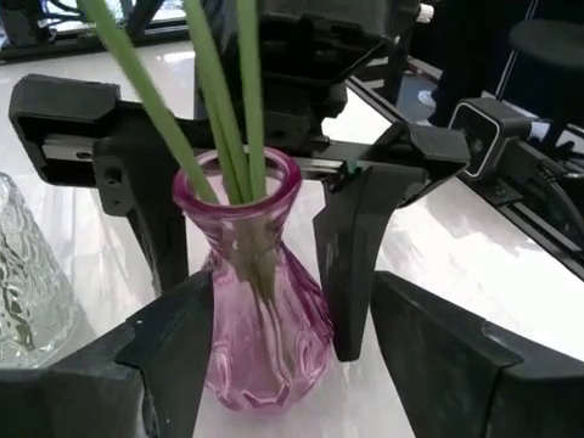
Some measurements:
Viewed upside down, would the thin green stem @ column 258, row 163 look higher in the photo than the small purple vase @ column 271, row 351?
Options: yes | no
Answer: no
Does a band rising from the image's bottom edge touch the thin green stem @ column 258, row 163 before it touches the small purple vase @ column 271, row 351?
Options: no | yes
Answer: no
